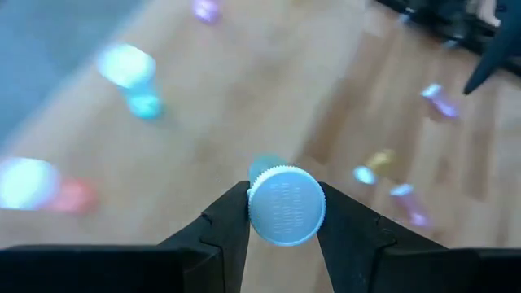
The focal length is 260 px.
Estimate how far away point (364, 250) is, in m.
0.064
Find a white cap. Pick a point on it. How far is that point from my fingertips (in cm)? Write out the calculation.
Where the fingertips would meet: at (286, 194), depth ≈ 11.0 cm
White cap: at (286, 195), depth ≈ 8.8 cm
Forward = object depth - fingertip depth = 8.8 - 11.0 = -2.2 cm
Right of the fingertips ≈ -0.2 cm
Down from the fingertips ≈ -0.3 cm
Straight-line distance = √(forward² + right² + down²) = √((-2.2)² + (-0.2)² + (-0.3)²) = 2.2 cm
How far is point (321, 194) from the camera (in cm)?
8.9
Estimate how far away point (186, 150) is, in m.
0.215
